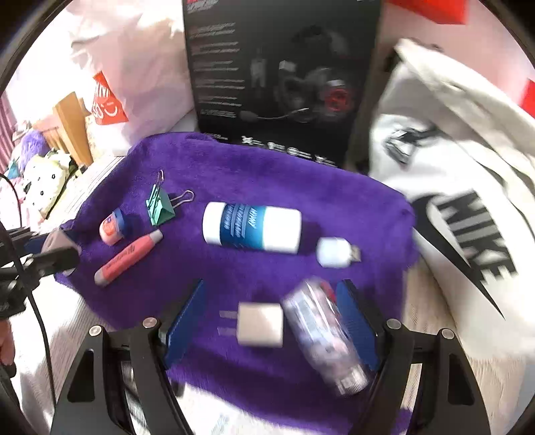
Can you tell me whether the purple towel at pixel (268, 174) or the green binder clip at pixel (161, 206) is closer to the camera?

The green binder clip

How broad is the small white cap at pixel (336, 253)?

Approx. 2.5 centimetres

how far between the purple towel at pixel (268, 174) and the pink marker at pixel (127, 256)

Approx. 16.4 centimetres

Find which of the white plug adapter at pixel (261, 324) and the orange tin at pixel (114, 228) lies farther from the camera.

The orange tin

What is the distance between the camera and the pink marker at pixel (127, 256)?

Approx. 15.7 centimetres

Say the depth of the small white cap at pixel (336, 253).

Approx. 15.7 centimetres

